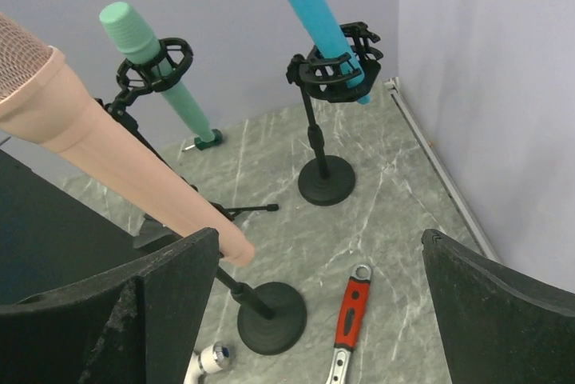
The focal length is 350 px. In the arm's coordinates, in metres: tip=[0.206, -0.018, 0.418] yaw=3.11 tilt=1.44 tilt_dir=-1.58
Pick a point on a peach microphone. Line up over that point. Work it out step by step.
Peach microphone: pixel (107, 153)
Spot straight below the gripper: (373, 359)
Error right in the picture ≈ -0.123 m
Error up in the picture ≈ 0.057 m
Picture right, in the arm's axes = (cos(yaw), sin(yaw)) = (cos(3.11), sin(3.11)) = (-1.000, 0.032)
Picture up, in the arm's axes = (-sin(yaw), cos(yaw)) = (-0.032, -1.000)
Move = error right × picture right + error up × picture up = -0.123 × (-1.000, 0.032) + 0.057 × (-0.032, -1.000) = (0.121, -0.061) m
New position = tip + move = (0.206, -0.018) + (0.121, -0.061) = (0.327, -0.079) m
Distance to move = √(0.121² + (-0.061)²) = 0.136 m
Already lined up (within 0.02 m)? 0.136 ≥ 0.02, so no
